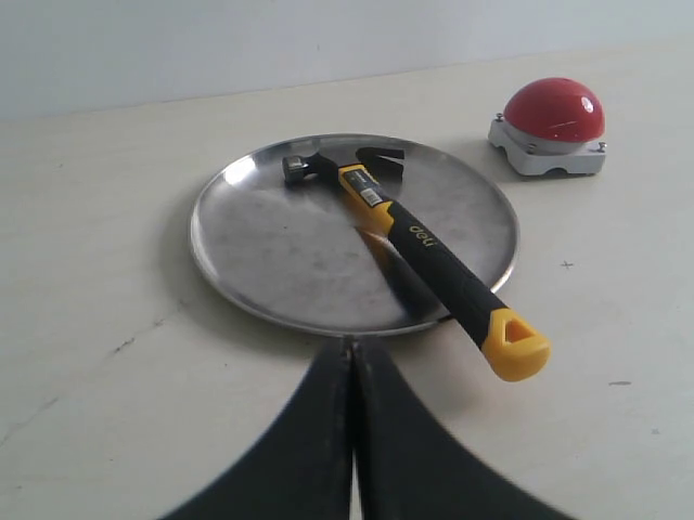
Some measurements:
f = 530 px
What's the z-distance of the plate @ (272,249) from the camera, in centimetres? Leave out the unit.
41.6
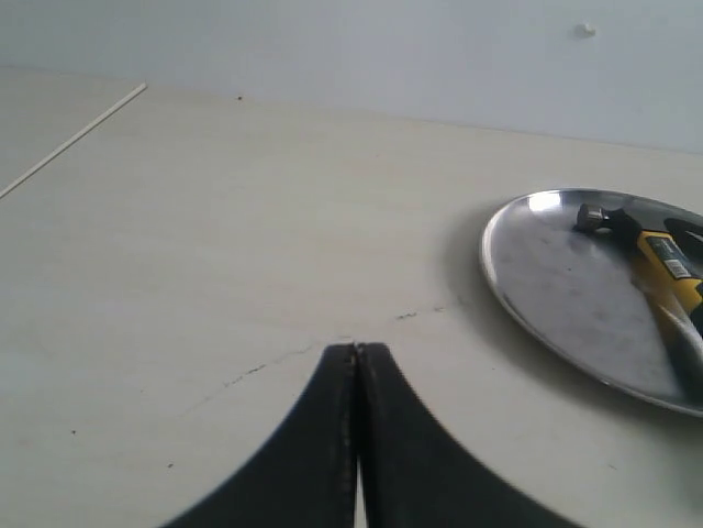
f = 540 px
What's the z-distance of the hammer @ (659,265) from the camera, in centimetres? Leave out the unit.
42.9
